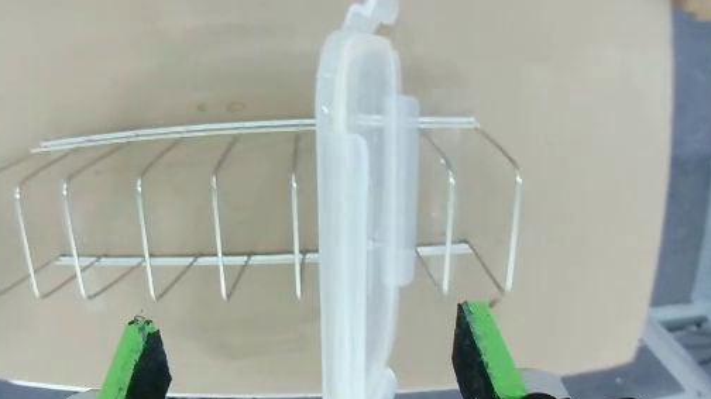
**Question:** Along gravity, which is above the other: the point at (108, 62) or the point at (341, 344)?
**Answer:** the point at (341, 344)

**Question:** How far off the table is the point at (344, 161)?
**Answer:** 16.4 cm

